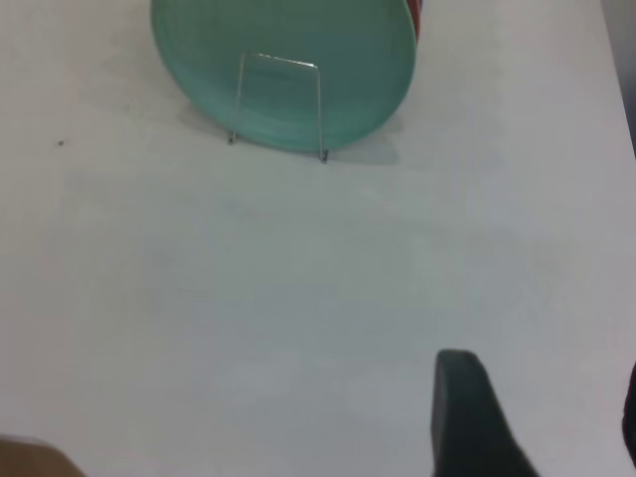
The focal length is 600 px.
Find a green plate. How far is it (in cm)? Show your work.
Position in the image: (287, 21)
Endpoints: (175, 80), (410, 80)
Size in pixels = 410 - 175 = 235 px
True size: about 19.7 cm
Depth = focal length * true size / size in pixels = 600 * 19.7 / 235 = 50.3 cm
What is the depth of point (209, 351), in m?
0.441
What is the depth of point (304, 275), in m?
0.480
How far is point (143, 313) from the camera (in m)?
0.452
